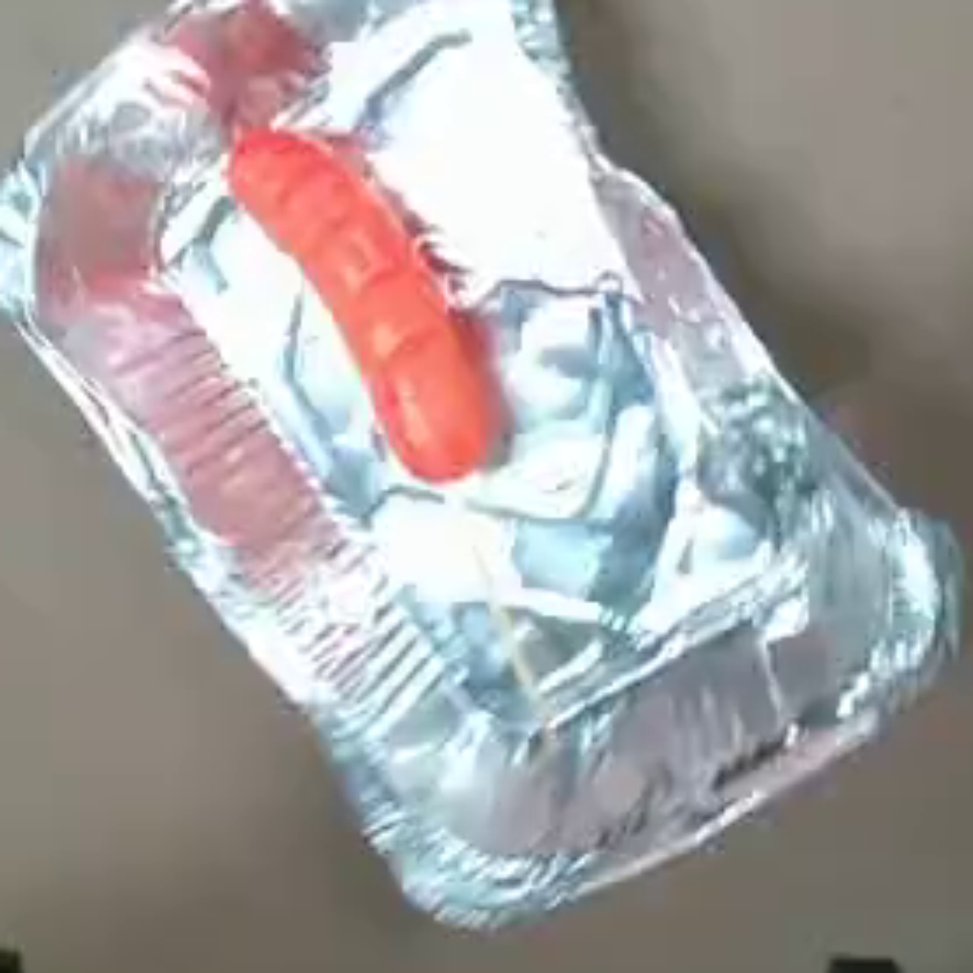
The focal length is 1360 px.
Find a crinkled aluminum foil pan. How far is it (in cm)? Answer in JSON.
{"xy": [607, 733], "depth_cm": 35.0}
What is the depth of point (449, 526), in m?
0.355
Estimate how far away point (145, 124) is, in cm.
32.3
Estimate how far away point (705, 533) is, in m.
0.341
